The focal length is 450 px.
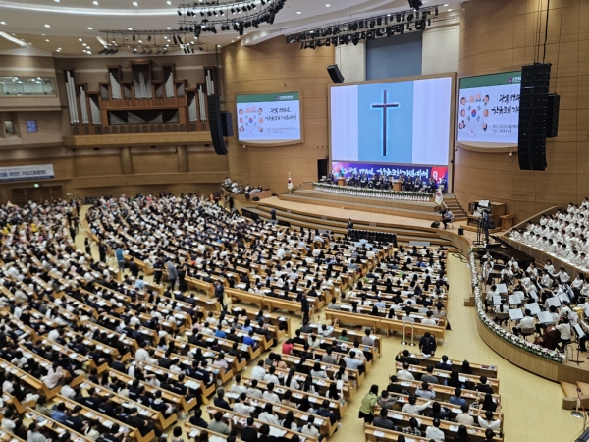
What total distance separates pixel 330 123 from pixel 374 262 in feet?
45.8

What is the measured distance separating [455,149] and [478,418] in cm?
1769

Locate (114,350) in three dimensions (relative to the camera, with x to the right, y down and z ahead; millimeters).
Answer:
(-4148, 2972, 10289)

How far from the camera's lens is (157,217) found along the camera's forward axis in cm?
2402

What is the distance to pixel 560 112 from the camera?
1667 cm

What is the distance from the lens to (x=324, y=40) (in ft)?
75.9

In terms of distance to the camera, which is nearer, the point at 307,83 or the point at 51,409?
the point at 51,409

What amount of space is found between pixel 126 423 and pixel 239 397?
6.45ft

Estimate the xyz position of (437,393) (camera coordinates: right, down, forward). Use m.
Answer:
(2.60, 3.14, 8.14)

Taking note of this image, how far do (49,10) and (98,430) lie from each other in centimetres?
1954

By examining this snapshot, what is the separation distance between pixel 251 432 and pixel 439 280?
7919 millimetres

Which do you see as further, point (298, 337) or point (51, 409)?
point (298, 337)

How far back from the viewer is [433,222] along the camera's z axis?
19953 millimetres

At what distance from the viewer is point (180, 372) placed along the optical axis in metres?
9.20

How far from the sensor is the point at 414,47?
81.5 feet

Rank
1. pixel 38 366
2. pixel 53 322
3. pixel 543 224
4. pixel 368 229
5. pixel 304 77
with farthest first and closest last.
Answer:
pixel 304 77, pixel 368 229, pixel 543 224, pixel 53 322, pixel 38 366

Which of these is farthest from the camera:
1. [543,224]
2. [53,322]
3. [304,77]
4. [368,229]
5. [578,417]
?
[304,77]

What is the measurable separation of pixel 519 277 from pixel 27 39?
92.4 feet

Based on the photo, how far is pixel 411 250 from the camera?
16.7m

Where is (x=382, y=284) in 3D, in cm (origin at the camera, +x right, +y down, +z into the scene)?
(266, 192, 1355)

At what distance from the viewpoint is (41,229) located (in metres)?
22.7

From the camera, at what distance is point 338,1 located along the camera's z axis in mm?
19703

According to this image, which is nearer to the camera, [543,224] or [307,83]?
[543,224]
